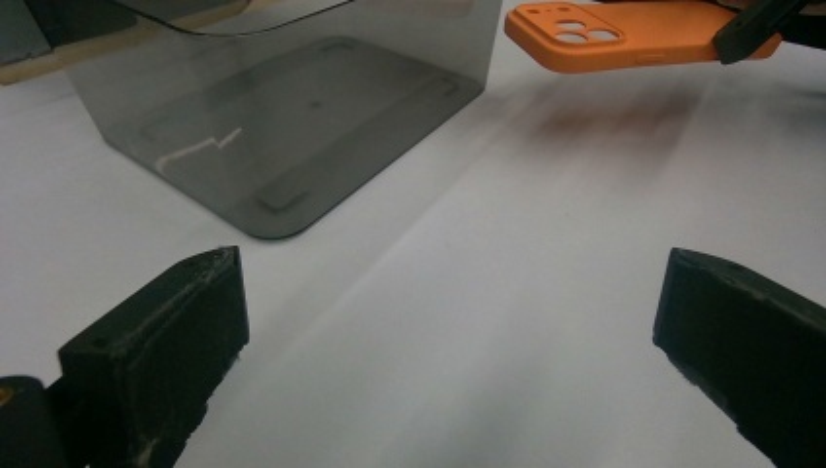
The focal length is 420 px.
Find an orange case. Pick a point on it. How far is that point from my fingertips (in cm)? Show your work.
Where the fingertips would meet: pixel (449, 262), depth ≈ 11.4 cm
Orange case: pixel (581, 38), depth ≈ 22.8 cm
Ahead = object depth - fingertip depth = 22.8 - 11.4 = 11.4 cm
Right of the fingertips ≈ 8.2 cm
Down from the fingertips ≈ -11.4 cm
Total distance = √(ahead² + right² + down²) = √(11.4² + 8.2² + (-11.4)²) = 18.1 cm
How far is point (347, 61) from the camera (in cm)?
18.1
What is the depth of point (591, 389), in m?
0.167
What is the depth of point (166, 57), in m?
0.152
